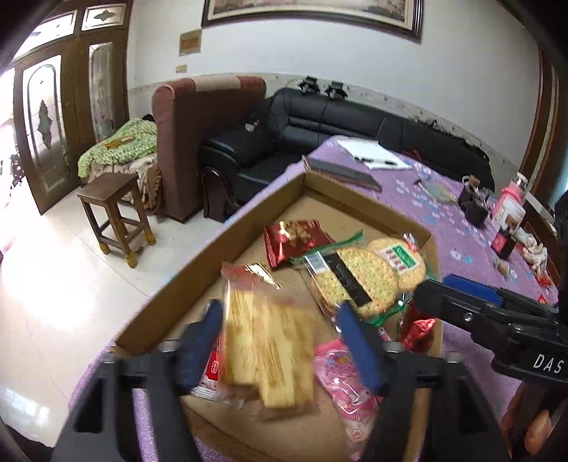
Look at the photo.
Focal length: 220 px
[request] Tell me the distance from the viewpoint to the spot at pixel (307, 139).
[reply] Approximately 1343 millimetres.
[request] Please report the distance between the lens and the spot at pixel (139, 251).
[reply] Depth: 1171 millimetres.
[request] Which is the more faraway one, the spot at pixel (102, 312) or the spot at pixel (227, 307)?
[reply] It would be the spot at pixel (102, 312).
[request] What's the as-the-crow-flies distance from the spot at pixel (227, 307) to the spot at pixel (139, 251)?
[reply] The distance is about 1341 millimetres.
